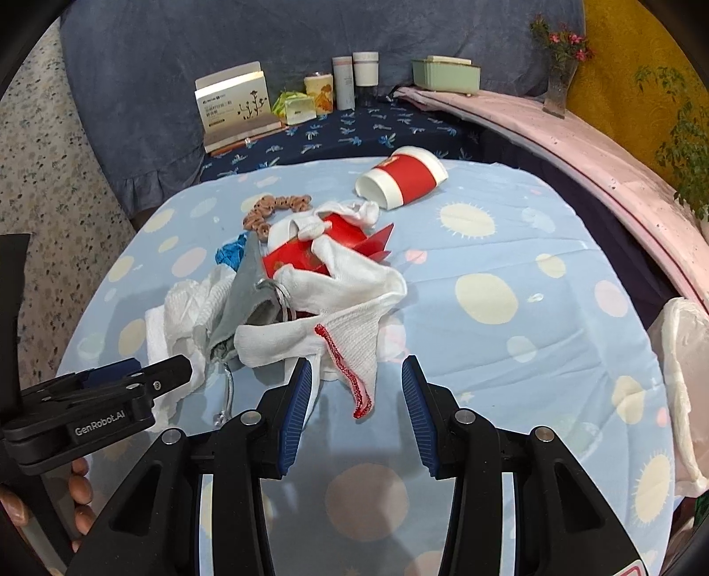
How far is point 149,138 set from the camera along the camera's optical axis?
520mm

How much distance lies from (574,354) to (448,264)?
0.437 ft

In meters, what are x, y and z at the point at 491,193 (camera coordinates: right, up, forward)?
(0.171, 0.132, 0.302)

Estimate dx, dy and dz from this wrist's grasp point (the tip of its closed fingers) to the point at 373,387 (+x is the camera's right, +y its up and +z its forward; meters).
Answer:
(0.009, -0.015, 0.024)

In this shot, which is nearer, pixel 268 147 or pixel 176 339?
pixel 176 339

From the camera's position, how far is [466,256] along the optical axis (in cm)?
23.2

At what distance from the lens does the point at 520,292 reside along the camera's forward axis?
202mm

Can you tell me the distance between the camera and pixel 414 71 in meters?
0.648

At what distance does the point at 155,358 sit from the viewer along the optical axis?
17.3 cm

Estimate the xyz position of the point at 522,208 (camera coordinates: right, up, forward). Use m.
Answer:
(0.203, 0.109, 0.279)

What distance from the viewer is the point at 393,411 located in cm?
15.4

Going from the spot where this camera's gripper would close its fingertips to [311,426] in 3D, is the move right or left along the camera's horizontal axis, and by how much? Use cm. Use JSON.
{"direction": "left", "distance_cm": 2.8}

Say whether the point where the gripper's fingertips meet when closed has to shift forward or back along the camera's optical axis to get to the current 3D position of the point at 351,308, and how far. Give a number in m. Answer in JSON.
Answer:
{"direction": "forward", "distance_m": 0.029}

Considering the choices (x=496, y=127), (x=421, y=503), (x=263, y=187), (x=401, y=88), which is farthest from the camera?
(x=401, y=88)

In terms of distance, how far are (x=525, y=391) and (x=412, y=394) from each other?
0.108 m

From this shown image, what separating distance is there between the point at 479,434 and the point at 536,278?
0.200 m

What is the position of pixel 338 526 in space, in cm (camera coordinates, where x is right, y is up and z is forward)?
(-1.0, -12.5, 11.2)

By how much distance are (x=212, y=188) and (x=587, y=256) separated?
0.542 m

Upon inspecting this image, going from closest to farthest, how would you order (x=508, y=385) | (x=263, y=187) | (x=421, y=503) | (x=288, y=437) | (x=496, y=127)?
1. (x=288, y=437)
2. (x=421, y=503)
3. (x=508, y=385)
4. (x=263, y=187)
5. (x=496, y=127)

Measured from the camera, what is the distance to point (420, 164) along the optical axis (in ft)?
0.902

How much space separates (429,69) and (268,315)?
0.830 meters

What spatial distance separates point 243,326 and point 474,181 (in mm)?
332

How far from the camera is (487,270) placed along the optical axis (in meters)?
0.219

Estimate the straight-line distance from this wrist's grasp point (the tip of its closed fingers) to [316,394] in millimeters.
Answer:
47

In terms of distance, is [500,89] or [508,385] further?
[500,89]

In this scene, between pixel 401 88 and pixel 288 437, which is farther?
pixel 401 88

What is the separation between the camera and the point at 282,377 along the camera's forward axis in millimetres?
173
